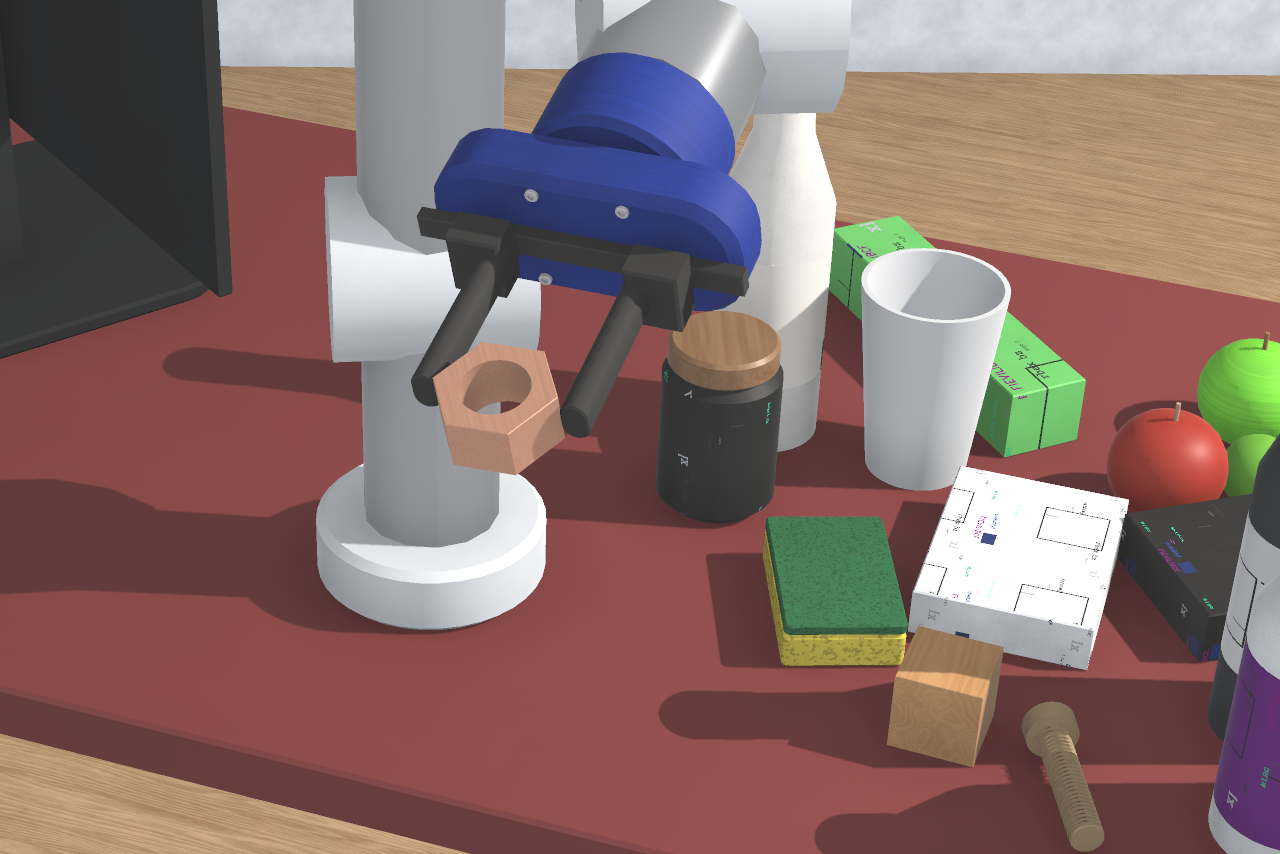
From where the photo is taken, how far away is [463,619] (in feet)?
4.056

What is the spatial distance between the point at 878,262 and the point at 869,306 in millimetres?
37

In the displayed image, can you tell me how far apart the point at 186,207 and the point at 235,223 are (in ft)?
0.892

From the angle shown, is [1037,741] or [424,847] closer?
[1037,741]

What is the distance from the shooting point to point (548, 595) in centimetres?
126.8

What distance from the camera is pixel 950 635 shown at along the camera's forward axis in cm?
118.7

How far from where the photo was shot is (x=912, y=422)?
1.330 m

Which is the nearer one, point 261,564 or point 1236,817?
point 1236,817

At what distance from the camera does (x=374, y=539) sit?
4.074 feet

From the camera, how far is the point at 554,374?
144.1 cm

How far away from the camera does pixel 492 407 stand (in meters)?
1.218

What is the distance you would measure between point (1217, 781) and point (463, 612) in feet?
1.182

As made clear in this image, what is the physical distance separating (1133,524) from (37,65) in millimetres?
637

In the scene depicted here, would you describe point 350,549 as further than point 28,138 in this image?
No

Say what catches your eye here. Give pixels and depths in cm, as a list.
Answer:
- bolt (1064,771): 114.2 cm
- sponge (834,591): 123.7 cm

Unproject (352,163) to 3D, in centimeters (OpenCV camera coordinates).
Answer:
(-18.4, -16.9, 164.4)

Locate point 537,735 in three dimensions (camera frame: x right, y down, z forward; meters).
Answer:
(-0.047, 0.141, 1.178)

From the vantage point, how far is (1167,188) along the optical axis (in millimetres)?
3472
